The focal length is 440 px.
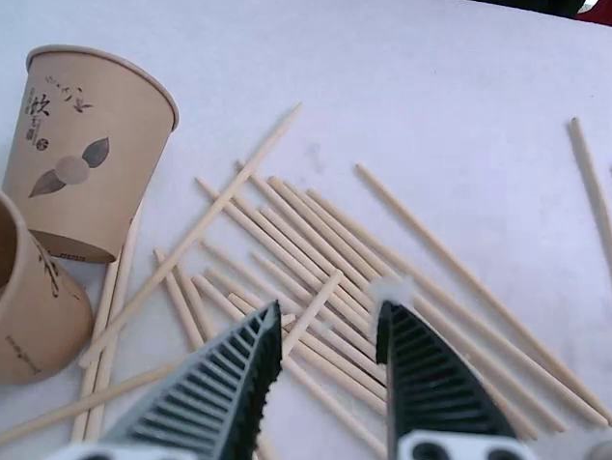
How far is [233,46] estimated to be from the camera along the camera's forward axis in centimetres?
25.3

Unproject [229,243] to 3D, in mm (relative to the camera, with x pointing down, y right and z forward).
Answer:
(6, -38, 214)

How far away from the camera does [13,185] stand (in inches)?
6.13

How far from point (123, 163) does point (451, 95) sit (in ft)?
0.616

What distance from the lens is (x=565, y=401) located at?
0.677 feet

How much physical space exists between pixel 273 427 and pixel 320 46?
0.206 metres

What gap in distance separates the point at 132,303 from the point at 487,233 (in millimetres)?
179

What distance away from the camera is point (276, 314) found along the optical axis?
0.131m

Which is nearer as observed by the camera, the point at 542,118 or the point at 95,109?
the point at 95,109

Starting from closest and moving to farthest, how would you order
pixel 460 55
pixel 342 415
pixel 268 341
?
1. pixel 268 341
2. pixel 342 415
3. pixel 460 55

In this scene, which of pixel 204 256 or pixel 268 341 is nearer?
pixel 268 341

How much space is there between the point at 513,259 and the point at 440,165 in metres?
0.062

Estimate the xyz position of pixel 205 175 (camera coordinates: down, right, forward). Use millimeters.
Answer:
(-28, -52, 225)

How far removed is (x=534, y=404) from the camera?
0.669 feet

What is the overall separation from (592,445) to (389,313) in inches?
5.92

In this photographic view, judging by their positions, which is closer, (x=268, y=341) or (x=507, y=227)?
(x=268, y=341)

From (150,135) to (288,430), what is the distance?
13.6 centimetres

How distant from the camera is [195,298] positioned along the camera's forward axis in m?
0.199

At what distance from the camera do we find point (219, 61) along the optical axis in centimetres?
24.9

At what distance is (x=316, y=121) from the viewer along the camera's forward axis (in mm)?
242

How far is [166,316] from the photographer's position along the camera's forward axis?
7.77 inches

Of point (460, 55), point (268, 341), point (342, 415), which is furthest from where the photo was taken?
point (460, 55)

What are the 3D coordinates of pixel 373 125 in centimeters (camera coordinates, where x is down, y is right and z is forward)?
(-5.9, 3.8, 24.6)
